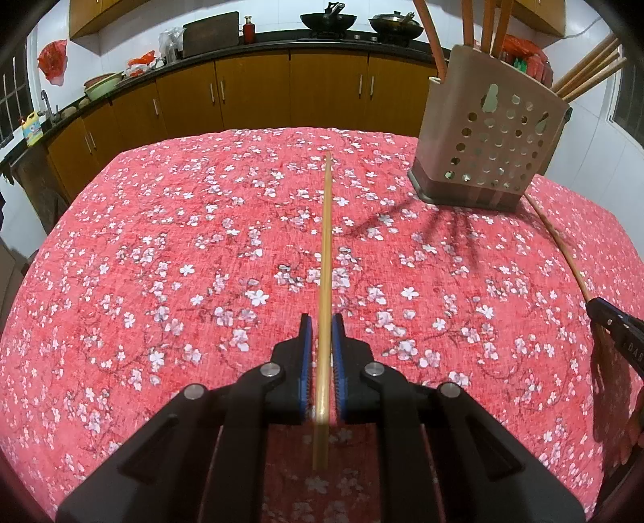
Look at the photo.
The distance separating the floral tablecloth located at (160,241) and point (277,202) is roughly 4 inches.
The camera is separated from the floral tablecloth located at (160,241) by 7 inches.
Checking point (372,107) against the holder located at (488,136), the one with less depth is the holder located at (488,136).
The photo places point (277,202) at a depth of 8 inches.
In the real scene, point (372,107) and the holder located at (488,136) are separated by 47 inches, point to point.
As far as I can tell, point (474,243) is 7 inches from the camera.
